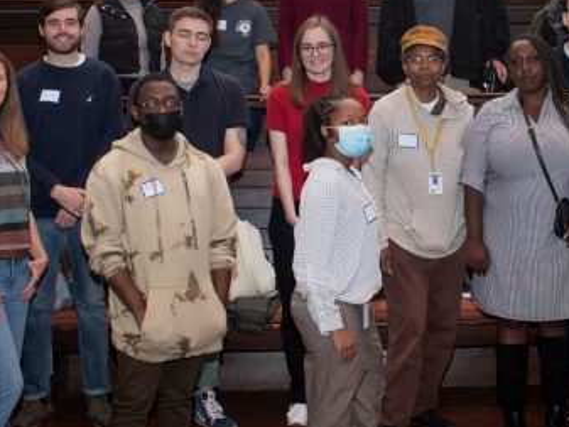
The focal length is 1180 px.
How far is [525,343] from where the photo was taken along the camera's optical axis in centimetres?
461

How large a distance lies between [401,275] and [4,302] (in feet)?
4.84

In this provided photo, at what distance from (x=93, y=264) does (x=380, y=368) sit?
1.06 meters

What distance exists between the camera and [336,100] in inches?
156

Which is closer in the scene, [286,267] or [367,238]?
[367,238]

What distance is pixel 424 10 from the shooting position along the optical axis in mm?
5502

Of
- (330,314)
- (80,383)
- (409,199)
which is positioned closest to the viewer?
(330,314)

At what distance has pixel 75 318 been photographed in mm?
5573

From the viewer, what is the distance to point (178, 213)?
13.4 feet

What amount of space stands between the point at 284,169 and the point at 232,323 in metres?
0.65

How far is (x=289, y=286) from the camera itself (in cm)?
492

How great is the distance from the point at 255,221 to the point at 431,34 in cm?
189

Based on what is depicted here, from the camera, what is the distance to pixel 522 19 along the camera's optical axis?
8.09 m

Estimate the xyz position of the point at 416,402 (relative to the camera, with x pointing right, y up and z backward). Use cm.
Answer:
(55, -79, -494)

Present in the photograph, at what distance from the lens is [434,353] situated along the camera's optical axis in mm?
4755

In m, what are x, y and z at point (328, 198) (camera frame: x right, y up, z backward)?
(0.14, 0.05, -3.87)

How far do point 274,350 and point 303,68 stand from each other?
54.9 inches

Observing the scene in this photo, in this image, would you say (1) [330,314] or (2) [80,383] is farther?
(2) [80,383]

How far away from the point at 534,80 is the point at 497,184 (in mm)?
436

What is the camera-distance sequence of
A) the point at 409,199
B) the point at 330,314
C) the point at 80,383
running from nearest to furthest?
the point at 330,314, the point at 409,199, the point at 80,383

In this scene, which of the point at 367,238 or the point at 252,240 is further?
the point at 252,240

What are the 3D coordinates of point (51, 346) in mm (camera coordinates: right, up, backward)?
(-987, -568, -5152)

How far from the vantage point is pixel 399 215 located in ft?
15.1
